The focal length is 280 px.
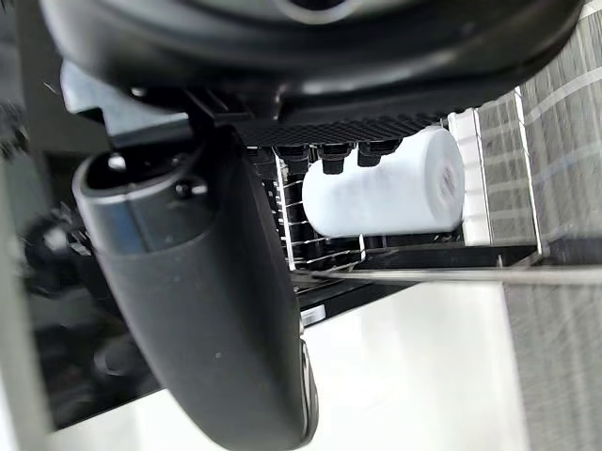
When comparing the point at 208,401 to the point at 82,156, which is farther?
the point at 82,156

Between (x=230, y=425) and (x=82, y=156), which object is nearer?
(x=230, y=425)

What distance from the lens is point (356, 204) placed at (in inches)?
9.05

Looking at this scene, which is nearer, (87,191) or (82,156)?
(87,191)

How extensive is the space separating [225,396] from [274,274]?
0.028 meters

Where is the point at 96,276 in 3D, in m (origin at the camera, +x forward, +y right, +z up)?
(0.173, -0.128, -0.029)

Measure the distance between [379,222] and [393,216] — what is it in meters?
0.013

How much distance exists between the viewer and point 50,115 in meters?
0.160

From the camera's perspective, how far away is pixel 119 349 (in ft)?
0.588

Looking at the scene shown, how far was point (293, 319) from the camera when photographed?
71mm

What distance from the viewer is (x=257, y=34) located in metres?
0.042

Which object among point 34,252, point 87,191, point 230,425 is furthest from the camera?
point 34,252

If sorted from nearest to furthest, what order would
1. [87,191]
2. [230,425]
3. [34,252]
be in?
[87,191] < [230,425] < [34,252]

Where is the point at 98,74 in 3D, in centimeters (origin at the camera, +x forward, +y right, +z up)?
(4.6, -3.4, 2.5)

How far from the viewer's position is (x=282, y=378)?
0.065 meters

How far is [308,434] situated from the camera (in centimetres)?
7.7

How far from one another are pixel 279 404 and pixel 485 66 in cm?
7.9

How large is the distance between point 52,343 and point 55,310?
18 millimetres

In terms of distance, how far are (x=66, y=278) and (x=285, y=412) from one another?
6.40 inches

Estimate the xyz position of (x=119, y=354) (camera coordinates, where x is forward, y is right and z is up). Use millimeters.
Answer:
(179, -118, -79)

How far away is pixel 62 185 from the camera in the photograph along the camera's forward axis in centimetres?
16.1

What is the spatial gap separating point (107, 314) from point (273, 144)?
168mm

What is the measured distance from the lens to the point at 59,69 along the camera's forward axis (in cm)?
16.4
